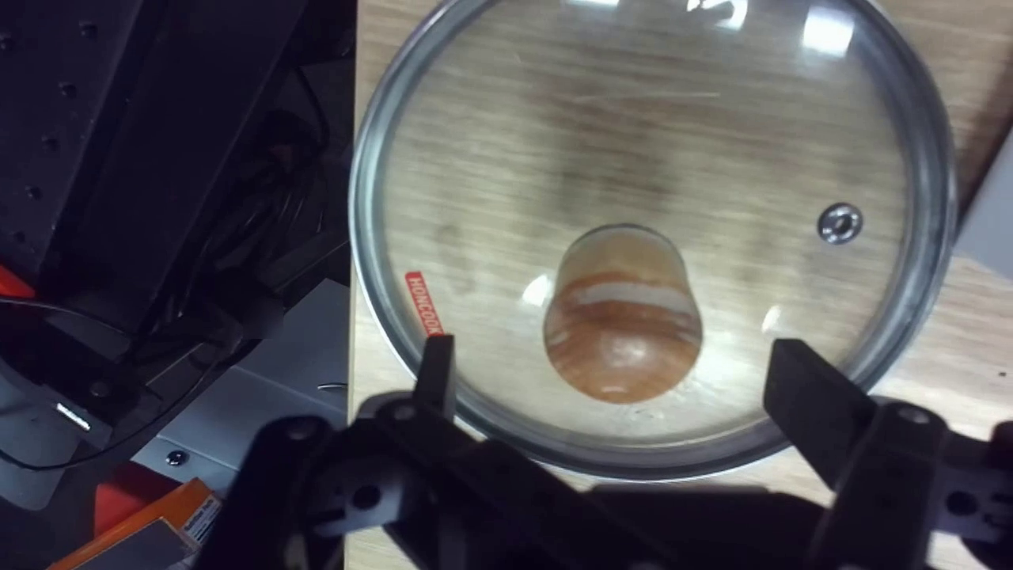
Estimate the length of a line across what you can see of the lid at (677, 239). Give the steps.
Actual span: about 18.2 cm
Opposite edges: (353, 239), (950, 239)
Span in pixels = 950 - 353 = 597 px
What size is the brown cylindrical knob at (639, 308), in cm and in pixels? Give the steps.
Actual span: about 3.4 cm
Opposite edges: (544, 337), (691, 293)
Span in pixels = sqrt((691 - 544)^2 + (337 - 293)^2) = 153 px
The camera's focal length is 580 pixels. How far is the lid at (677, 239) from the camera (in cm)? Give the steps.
Distance = focal length * actual span / span in pixels = 580 * 18.2 / 597 = 17.7 cm
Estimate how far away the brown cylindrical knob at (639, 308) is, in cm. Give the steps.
Distance = focal length * actual span / span in pixels = 580 * 3.4 / 153 = 12.9 cm
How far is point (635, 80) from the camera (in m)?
0.172
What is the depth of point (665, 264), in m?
0.132
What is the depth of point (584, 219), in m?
0.192
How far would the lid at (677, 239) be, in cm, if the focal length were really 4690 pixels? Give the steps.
Distance = focal length * actual span / span in pixels = 4690 * 18.2 / 597 = 143.0 cm
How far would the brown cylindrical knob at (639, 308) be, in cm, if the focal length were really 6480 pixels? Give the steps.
Distance = focal length * actual span / span in pixels = 6480 * 3.4 / 153 = 144.0 cm
